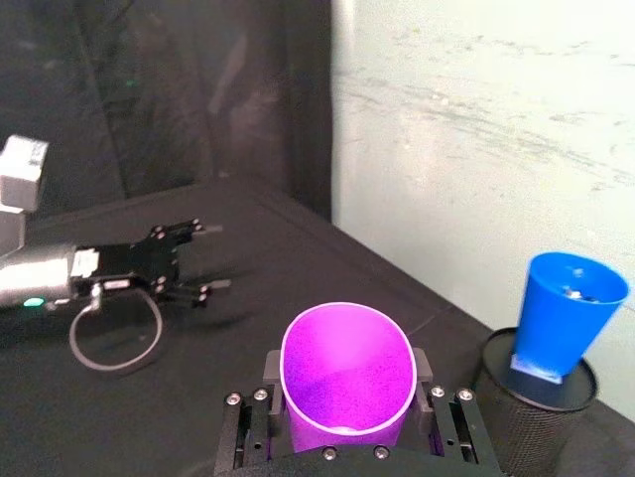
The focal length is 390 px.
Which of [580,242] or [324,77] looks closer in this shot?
[580,242]

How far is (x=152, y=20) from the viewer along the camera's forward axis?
68.7 centimetres

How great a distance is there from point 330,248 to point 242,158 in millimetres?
384

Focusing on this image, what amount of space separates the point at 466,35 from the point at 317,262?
0.475 meters

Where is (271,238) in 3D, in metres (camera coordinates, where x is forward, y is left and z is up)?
(0.659, 0.076, 0.001)

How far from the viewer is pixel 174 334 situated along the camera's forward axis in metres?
0.467

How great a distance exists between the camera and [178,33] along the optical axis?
717 millimetres

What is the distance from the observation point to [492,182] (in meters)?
0.712

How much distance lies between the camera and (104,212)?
2.425 ft

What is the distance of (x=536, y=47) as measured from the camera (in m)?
0.585

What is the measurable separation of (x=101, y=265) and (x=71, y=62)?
1.492ft

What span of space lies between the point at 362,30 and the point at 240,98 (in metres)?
0.323

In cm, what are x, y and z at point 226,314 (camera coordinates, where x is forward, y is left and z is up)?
(49.8, 11.5, -9.6)

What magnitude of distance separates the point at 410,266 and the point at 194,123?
59.7 cm

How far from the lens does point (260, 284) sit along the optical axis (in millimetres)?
552

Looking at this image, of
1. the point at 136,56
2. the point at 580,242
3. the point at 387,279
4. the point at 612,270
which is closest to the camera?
the point at 612,270

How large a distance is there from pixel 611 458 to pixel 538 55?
53.5 cm

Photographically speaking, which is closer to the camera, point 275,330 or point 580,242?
point 275,330

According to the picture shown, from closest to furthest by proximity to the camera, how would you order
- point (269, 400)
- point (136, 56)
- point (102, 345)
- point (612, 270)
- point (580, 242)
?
point (269, 400), point (612, 270), point (102, 345), point (580, 242), point (136, 56)

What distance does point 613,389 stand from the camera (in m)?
0.631

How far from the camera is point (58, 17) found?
0.614 metres

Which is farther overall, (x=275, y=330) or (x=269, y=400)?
(x=275, y=330)

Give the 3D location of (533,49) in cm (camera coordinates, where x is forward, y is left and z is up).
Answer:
(58.8, -32.9, 28.9)
